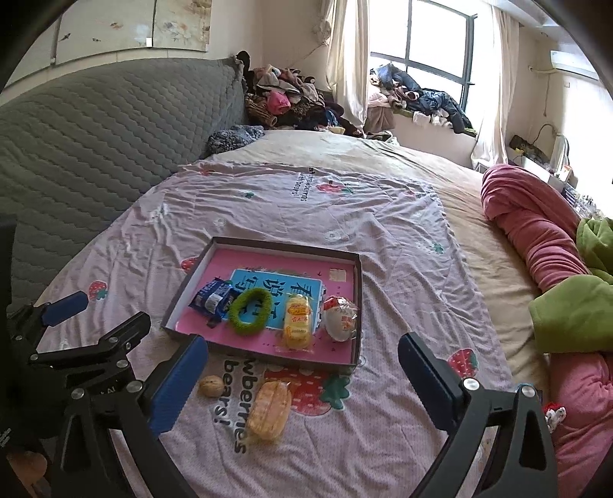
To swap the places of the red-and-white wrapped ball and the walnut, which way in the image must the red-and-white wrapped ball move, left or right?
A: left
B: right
A
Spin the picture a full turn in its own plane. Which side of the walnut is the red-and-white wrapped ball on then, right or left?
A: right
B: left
A
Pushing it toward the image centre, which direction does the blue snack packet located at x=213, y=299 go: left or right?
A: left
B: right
B
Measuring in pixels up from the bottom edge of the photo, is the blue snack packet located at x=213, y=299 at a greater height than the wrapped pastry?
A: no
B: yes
B
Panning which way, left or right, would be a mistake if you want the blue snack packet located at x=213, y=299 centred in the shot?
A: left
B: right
B
